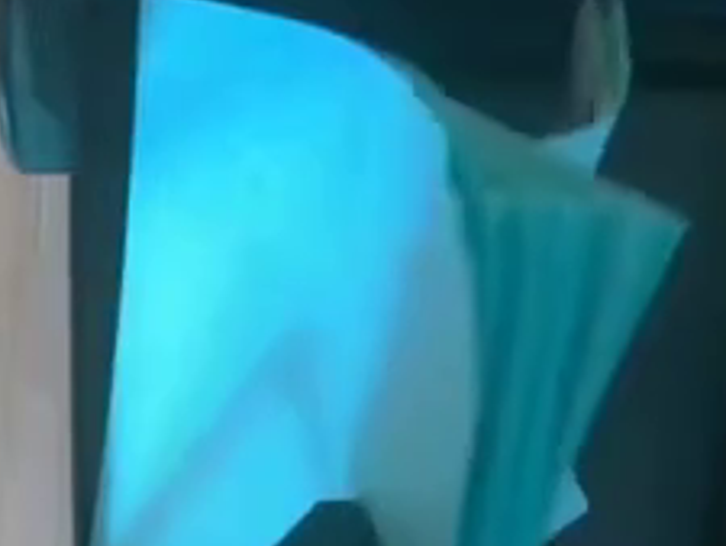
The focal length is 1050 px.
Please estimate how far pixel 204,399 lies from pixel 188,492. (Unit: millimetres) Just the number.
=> 11
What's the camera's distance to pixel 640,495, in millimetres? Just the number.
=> 141
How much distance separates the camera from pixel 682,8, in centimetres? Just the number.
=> 13.1
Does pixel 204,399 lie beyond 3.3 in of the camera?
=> Yep
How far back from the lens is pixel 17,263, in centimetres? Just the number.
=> 12.9
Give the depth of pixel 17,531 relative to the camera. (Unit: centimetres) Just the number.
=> 13.4
